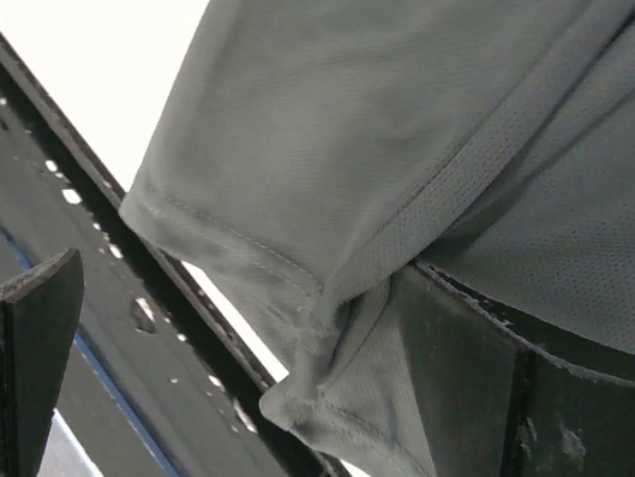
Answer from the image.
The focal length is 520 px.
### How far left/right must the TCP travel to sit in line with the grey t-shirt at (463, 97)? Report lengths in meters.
Close to 0.058 meters right.

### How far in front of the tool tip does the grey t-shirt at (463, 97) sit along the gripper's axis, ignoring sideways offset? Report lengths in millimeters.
About 22 millimeters, forward only.

